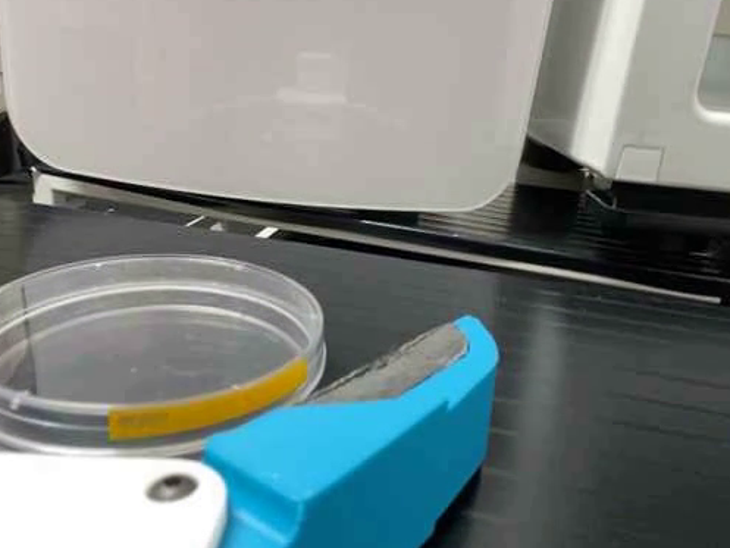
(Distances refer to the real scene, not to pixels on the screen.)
measured distance the point at (406, 85) to the point at (419, 125): 2.2cm
point-to-point distance the point at (24, 24)–the point at (412, 128): 22.2cm
range to the point at (406, 85): 34.5cm
point-to-point distance the point at (622, 97)–the point at (699, 152): 4.9cm
the point at (699, 152) z distance from camera: 32.7cm
the point at (622, 97) z-depth: 32.1cm
